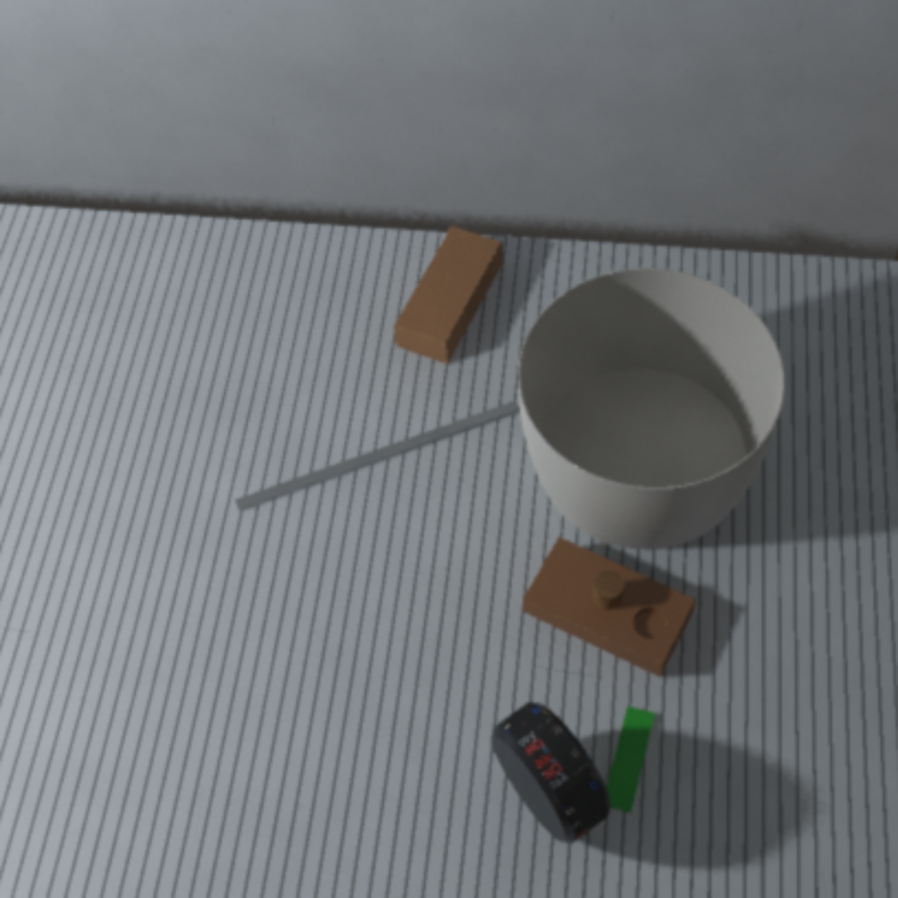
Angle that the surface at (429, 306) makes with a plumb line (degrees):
90
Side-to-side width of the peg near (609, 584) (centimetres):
2.0
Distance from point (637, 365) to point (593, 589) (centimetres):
20.6
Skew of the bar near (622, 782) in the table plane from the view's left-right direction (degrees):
73
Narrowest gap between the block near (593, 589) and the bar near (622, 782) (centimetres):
2.6
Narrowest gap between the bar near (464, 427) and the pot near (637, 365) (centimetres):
2.0
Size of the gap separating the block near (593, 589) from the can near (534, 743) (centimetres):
7.4
